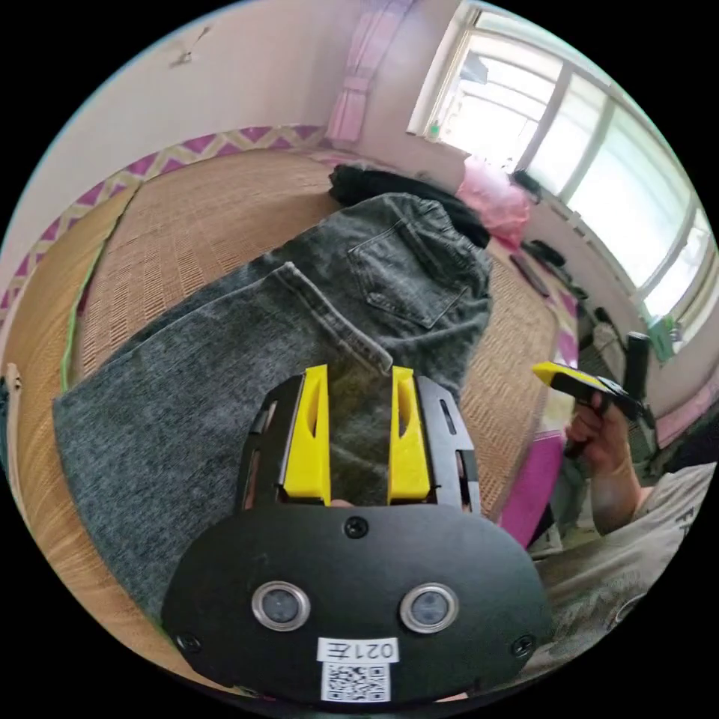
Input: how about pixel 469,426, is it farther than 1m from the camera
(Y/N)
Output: N
